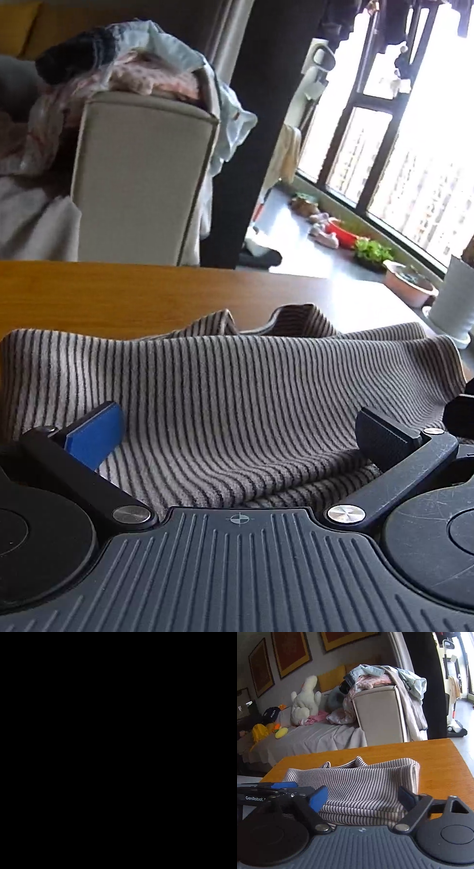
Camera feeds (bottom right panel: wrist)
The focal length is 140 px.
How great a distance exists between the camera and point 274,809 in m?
0.071

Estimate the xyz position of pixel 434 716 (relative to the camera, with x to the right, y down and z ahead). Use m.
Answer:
(0.684, -0.302, 1.020)

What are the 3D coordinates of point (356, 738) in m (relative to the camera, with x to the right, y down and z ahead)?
(0.002, -0.069, 0.788)

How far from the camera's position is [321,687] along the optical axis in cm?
149.2

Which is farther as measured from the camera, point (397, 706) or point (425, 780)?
point (397, 706)

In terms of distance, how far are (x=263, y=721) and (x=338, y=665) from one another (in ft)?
4.731

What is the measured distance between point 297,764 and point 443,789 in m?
0.410

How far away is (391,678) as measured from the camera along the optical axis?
0.667 meters

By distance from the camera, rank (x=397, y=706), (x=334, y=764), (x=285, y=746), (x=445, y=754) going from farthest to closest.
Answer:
1. (x=285, y=746)
2. (x=397, y=706)
3. (x=334, y=764)
4. (x=445, y=754)

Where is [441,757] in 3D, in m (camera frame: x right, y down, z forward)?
(0.181, 0.013, 0.247)

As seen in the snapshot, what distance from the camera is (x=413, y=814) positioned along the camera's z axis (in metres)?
0.062

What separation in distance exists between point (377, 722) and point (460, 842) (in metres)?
0.713

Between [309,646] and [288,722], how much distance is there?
1.134 m

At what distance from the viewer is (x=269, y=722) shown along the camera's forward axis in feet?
5.913

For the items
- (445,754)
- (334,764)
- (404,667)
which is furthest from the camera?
(404,667)

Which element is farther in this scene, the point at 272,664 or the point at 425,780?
the point at 272,664

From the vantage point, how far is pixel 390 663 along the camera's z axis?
121.3 cm

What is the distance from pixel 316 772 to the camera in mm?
225

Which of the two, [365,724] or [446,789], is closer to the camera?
[446,789]

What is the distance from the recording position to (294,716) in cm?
153.0

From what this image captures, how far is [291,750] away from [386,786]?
3.662ft

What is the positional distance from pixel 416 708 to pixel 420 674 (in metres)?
0.315

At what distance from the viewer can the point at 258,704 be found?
2.235 metres
